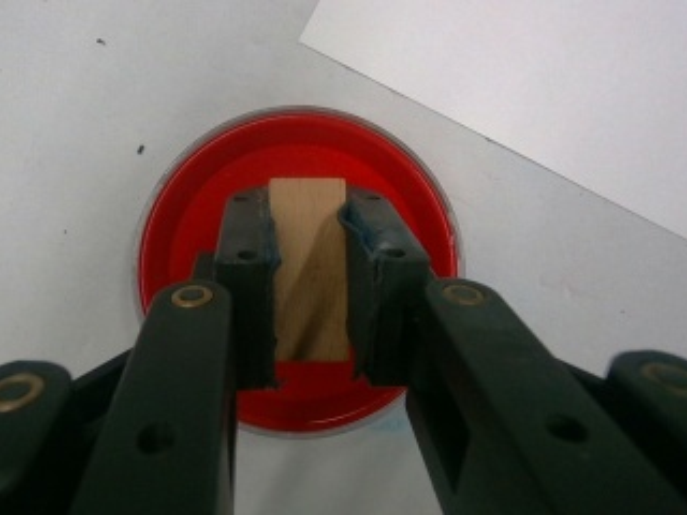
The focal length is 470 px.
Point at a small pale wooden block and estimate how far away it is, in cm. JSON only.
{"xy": [305, 198], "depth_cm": 9.9}
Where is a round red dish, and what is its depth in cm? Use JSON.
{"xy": [284, 142], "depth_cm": 11.3}
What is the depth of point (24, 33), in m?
0.130
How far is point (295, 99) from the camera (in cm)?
12.5
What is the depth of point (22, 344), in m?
0.128
